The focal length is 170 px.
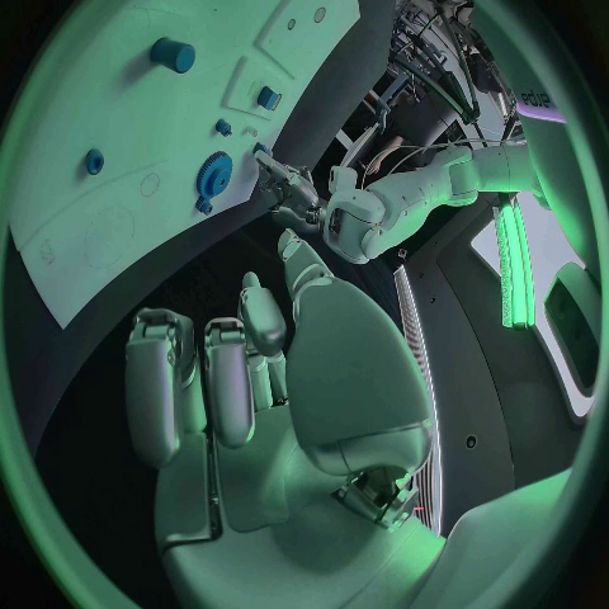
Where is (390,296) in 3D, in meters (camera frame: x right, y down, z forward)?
(1.289, -0.093, 2.250)

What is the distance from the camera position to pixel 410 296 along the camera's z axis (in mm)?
2240

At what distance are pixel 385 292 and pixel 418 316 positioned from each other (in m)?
0.519

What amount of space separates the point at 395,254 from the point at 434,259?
0.763 m

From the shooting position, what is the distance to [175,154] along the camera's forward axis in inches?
4.98

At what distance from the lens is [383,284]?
7.500ft

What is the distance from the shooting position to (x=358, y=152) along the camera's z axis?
1312 millimetres

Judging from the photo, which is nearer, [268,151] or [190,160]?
[190,160]

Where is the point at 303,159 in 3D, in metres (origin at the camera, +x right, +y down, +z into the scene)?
(0.013, -0.382, 0.487)

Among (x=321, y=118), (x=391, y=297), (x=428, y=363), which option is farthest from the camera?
(x=391, y=297)

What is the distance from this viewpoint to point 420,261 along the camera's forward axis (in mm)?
2437

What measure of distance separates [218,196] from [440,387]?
185.1 cm

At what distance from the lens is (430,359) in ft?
4.660

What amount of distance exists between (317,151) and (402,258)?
292.4 centimetres

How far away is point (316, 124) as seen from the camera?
36.5cm

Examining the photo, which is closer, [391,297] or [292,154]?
[292,154]

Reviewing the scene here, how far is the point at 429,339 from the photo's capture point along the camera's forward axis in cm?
156.4
